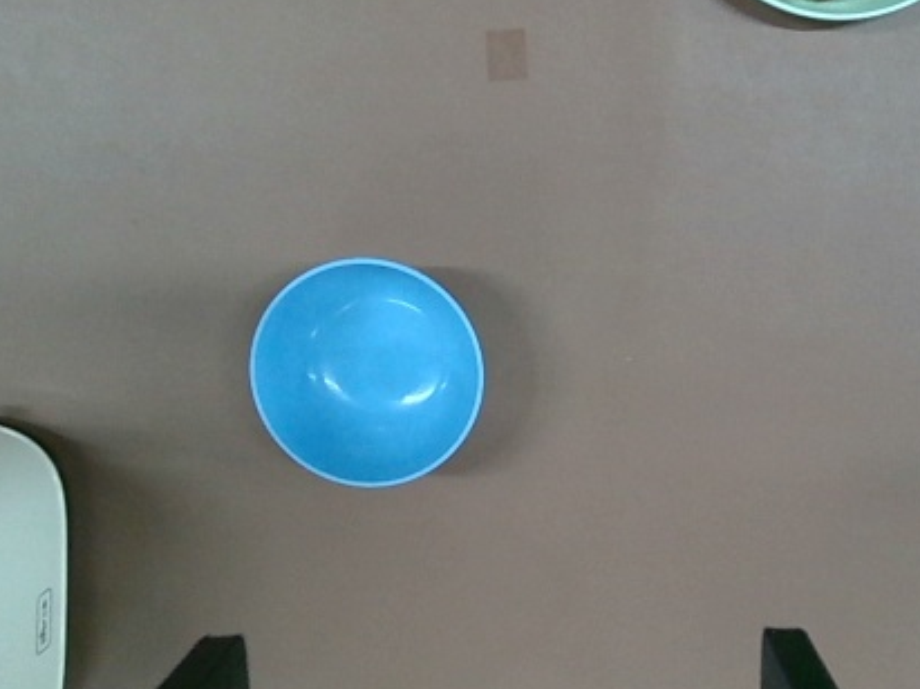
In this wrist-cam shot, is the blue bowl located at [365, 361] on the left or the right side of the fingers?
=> left
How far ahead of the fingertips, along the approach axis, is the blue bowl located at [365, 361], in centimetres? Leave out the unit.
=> 38.2
